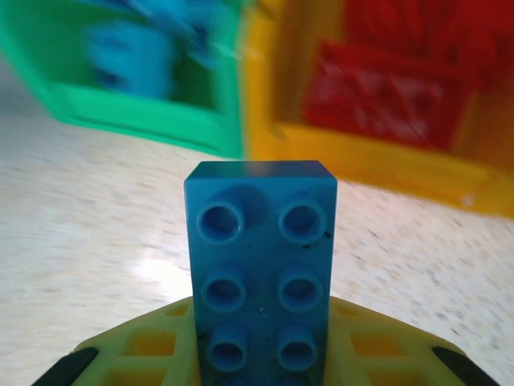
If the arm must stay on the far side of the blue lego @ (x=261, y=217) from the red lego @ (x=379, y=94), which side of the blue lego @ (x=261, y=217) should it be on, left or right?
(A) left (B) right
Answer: (A) left
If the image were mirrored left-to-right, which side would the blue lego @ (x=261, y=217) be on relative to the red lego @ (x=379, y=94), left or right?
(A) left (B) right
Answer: (B) right
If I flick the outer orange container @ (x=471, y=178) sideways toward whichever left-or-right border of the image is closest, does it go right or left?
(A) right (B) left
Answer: (A) right
